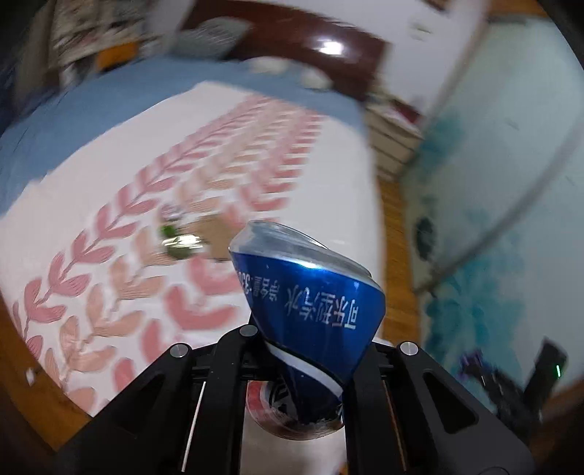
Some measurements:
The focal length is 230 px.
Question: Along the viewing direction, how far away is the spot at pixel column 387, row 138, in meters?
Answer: 1.532 meters.

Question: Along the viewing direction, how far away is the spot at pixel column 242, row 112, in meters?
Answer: 0.720 meters.

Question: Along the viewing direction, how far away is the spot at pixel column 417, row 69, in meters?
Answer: 1.308 meters.

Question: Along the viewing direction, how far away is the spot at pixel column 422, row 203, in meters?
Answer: 1.361 meters.

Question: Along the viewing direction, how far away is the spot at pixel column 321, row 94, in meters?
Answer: 1.222 meters.

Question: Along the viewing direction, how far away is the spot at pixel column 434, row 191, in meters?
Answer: 1.264 meters.

